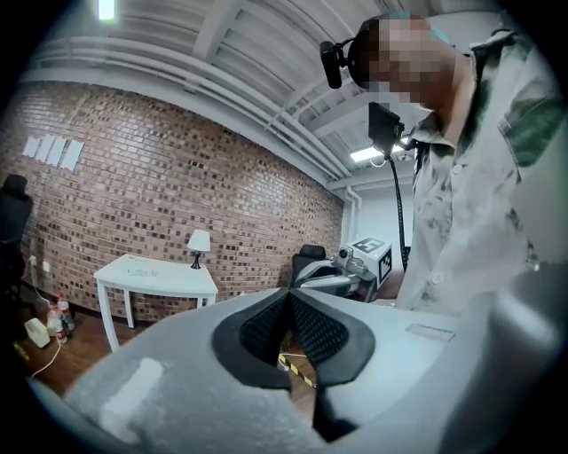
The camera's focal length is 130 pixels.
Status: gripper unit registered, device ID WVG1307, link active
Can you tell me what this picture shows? A wide-angle view past a gripper's dark jaws shows a room with a brick wall, a white table holding a lamp, and a person standing on the right.
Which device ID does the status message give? WVG1307
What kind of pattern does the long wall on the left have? Brickwork in mixed browns
Quick check: how far is pixel x=230, y=152 from the lamp at x=199, y=240? 1.02 m.
What depth does the camera see pixel x=366, y=214 at? 2.41 m.
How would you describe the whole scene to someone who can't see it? This is an indoor room with a brick wall, a white ceiling with exposed pipes, and a white table with a small lamp on it. A person in a pale patterned shirt, with their face pixelated, stands on the right. The gripper's dark textured jaws fill the bottom centre, and dark chairs are visible further back.
Pixel x=303, y=250 or the lamp at x=199, y=240, farther from camera? Pixel x=303, y=250.
Which one is closer to the lens, pixel x=318, y=215 or pixel x=230, y=152, in this image? Pixel x=230, y=152.
